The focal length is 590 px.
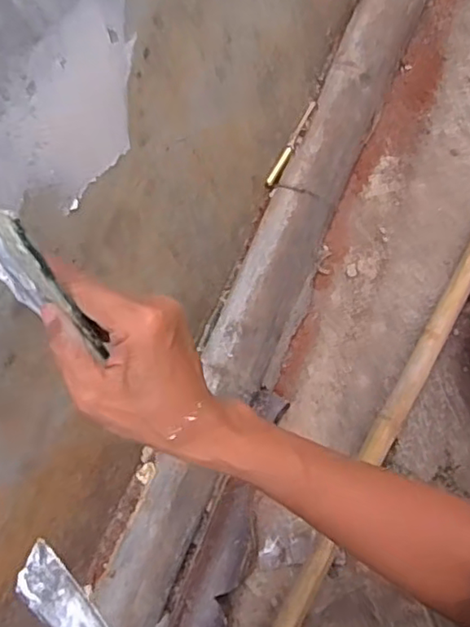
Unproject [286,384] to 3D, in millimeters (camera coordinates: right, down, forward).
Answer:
(67, 87, 719)

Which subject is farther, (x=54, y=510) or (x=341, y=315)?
(x=341, y=315)

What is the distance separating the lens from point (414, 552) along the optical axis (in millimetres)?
343

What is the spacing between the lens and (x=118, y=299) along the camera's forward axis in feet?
1.06

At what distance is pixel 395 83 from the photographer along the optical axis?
32.35 inches

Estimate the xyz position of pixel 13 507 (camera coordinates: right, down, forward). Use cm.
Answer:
(-16.7, 15.3, 49.6)

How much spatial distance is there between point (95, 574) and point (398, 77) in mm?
736

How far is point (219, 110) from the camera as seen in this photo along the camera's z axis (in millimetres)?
587

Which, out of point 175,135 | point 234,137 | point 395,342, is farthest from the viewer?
point 395,342

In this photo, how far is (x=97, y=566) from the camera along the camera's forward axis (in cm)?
64.6

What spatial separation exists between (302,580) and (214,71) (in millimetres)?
503

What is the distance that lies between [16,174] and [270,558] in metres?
0.47

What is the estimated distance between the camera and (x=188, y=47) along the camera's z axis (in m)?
0.51

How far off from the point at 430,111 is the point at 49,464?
0.65 m

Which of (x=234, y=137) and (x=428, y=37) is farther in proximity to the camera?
(x=428, y=37)

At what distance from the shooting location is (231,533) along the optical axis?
64.0cm

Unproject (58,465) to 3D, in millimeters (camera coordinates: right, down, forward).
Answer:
(-144, 130, 534)

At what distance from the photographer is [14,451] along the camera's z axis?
474 mm

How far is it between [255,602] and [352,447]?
20.1 centimetres

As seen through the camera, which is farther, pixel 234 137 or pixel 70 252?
pixel 234 137

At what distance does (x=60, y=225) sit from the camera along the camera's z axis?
0.44 m

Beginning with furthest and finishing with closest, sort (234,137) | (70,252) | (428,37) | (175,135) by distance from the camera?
(428,37), (234,137), (175,135), (70,252)

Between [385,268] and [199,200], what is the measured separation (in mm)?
267
